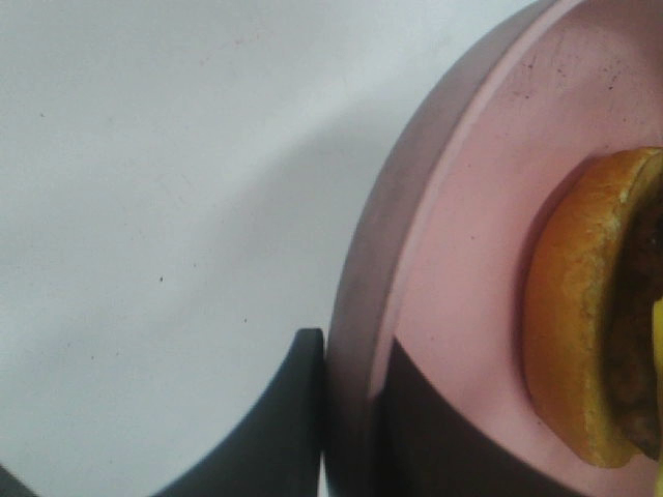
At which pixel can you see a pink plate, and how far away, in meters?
(466,237), 0.142 meters

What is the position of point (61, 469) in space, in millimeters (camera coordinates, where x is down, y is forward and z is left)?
(108, 235, 121)

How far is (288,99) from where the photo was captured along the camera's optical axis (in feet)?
0.930

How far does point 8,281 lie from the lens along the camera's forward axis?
21.2 cm

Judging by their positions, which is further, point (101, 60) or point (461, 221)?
point (101, 60)

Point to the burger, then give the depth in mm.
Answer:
(580, 342), 146 mm

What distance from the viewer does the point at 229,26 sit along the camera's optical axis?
0.843ft

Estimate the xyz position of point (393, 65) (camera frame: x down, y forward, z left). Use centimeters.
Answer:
(-10.4, 32.8, -3.9)

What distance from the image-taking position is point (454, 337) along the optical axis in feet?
0.476

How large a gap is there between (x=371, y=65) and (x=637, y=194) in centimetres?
20.0

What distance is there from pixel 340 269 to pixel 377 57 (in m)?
0.133

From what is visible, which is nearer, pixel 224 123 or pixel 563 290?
pixel 563 290

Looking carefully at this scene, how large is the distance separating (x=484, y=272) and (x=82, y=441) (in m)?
0.200

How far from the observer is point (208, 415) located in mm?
278

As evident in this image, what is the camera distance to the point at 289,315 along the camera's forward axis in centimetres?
30.3

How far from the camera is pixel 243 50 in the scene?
0.864 ft

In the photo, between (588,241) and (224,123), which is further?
(224,123)

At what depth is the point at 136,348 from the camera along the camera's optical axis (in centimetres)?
24.8
